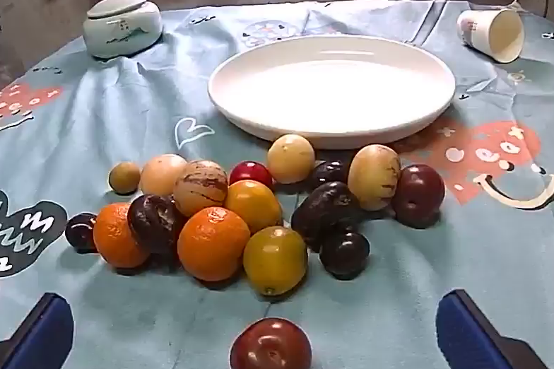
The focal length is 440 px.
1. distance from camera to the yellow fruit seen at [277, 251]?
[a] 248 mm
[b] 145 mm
a
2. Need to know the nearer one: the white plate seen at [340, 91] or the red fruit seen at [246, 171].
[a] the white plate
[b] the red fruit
b
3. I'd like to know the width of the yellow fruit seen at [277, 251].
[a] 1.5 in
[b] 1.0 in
a
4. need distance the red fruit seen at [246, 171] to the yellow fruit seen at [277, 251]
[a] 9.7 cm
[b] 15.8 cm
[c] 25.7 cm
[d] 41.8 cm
a
